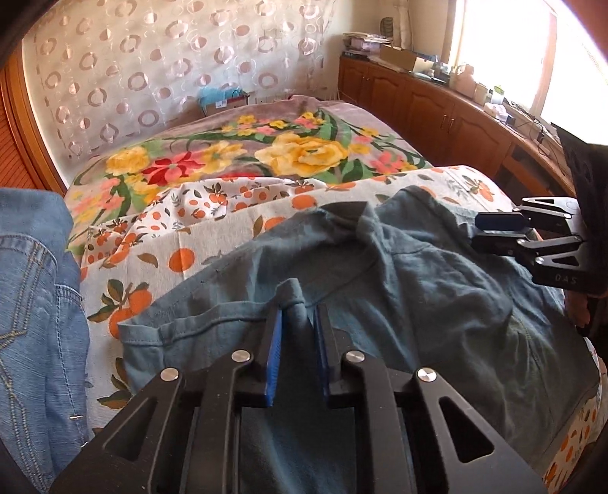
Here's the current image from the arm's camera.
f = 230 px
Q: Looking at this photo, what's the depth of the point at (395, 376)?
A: 7.0cm
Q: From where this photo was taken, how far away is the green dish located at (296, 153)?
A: green dish not found
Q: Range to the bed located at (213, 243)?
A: 16.6cm
